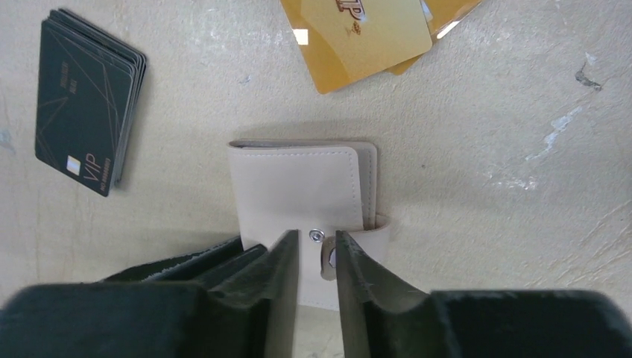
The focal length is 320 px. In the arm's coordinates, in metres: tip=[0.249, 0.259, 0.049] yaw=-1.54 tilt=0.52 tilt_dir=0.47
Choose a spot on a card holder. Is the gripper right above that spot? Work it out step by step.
Card holder: at (303, 180)
Going straight down, the gripper lands at: (329, 217)
Error right in the picture ≈ -0.013 m
Error up in the picture ≈ 0.020 m
Picture right, in the arm's axes = (cos(yaw), sin(yaw)) = (cos(-1.54), sin(-1.54)) = (0.031, -1.000)
Picture up, in the arm's axes = (-sin(yaw), cos(yaw)) = (1.000, 0.031)
Move = error right × picture right + error up × picture up = -0.013 × (0.031, -1.000) + 0.020 × (1.000, 0.031) = (0.020, 0.014) m
New position = tip + move = (0.249, 0.259) + (0.020, 0.014) = (0.269, 0.273) m
Length of the move = √(0.020² + 0.014²) = 0.024 m
Lined up (within 0.02 m)? 0.024 ≥ 0.02, so no
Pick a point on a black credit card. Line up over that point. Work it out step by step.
Black credit card: at (91, 66)
Going straight down, the gripper lands at: (329, 217)
Error right in the picture ≈ -0.131 m
Error up in the picture ≈ 0.076 m
Picture right, in the arm's axes = (cos(yaw), sin(yaw)) = (cos(-1.54), sin(-1.54)) = (0.031, -1.000)
Picture up, in the arm's axes = (-sin(yaw), cos(yaw)) = (1.000, 0.031)
Move = error right × picture right + error up × picture up = -0.131 × (0.031, -1.000) + 0.076 × (1.000, 0.031) = (0.072, 0.133) m
New position = tip + move = (0.249, 0.259) + (0.072, 0.133) = (0.321, 0.392) m
Length of the move = √(0.072² + 0.133²) = 0.151 m
Lined up already (within 0.02 m)? 0.151 ≥ 0.02, so no
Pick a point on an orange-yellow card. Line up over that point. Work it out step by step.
Orange-yellow card: at (358, 35)
Going straight down, the gripper lands at: (329, 217)
Error right in the picture ≈ 0.012 m
Error up in the picture ≈ 0.088 m
Picture right, in the arm's axes = (cos(yaw), sin(yaw)) = (cos(-1.54), sin(-1.54)) = (0.031, -1.000)
Picture up, in the arm's axes = (-sin(yaw), cos(yaw)) = (1.000, 0.031)
Move = error right × picture right + error up × picture up = 0.012 × (0.031, -1.000) + 0.088 × (1.000, 0.031) = (0.088, -0.009) m
New position = tip + move = (0.249, 0.259) + (0.088, -0.009) = (0.337, 0.250) m
Length of the move = √(0.088² + (-0.009)²) = 0.088 m
Lined up already (within 0.02 m)? 0.088 ≥ 0.02, so no
